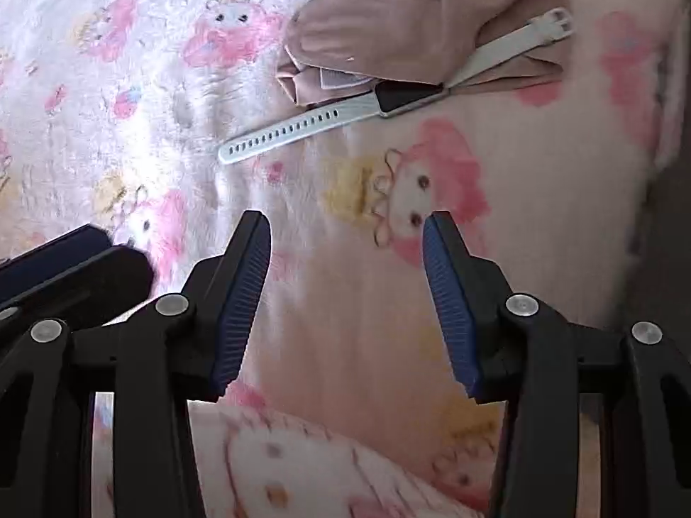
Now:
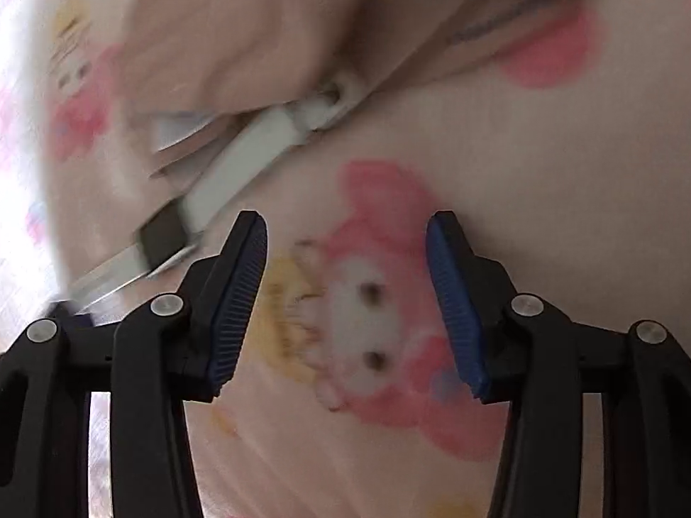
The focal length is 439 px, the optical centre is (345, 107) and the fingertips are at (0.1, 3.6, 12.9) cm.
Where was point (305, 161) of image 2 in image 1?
[409, 113]
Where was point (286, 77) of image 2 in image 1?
[427, 75]
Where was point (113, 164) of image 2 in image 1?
[252, 82]
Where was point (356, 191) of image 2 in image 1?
[431, 131]
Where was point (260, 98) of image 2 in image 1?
[405, 79]
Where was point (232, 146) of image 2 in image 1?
[363, 95]
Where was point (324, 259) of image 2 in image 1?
[400, 161]
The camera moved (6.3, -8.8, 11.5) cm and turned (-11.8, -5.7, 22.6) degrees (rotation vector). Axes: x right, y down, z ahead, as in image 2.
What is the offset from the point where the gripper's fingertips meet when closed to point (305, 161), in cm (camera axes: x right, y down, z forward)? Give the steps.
Match in image 1: (409, 113)
Lens distortion: small
Without the rotation = (409, 113) rotated by (11.8, 5.7, -22.6) degrees = (435, -12)
Disparity in y = -12 - 161 = -173 px
Pixels from centre = -12 - 107 = -119 px
Depth = (focal length * move down - pixels from centre * move ahead) / disparity = (439 * (-8.8) - (-119) * 11.5) / (-173) = (-3863.2 - (-1368.5)) / (-173) = -2494.7 / (-173) = 14.4 cm
Right of the camera = (x - centre x) * depth / focal length = (305 - 345) * 14.4 / 439 = -1.3 cm
Down from the camera = (y - centre y) * depth / focal length = (161 - 107) * 14.4 / 439 = 1.8 cm
From the fingertips = (right, down, depth) - fingertips = (-1.3, 1.8, 14.4) - (0.1, 3.6, 12.9) = (-1.4, -1.8, 1.5) cm
Between the fingers? no
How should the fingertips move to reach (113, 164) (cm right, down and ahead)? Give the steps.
Match in image 1: (252, 82)
Lens distortion: too large to triangulate
Depth ~ 19.1 cm
Right of the camera ~ -11.3 cm
Down from the camera ~ 2.7 cm
From the fingertips = (right, down, depth) - fingertips = (-11.3, 2.7, 19.1) - (0.1, 3.6, 12.9) = (-11.4, -0.9, 6.2) cm
Between the fingers? no
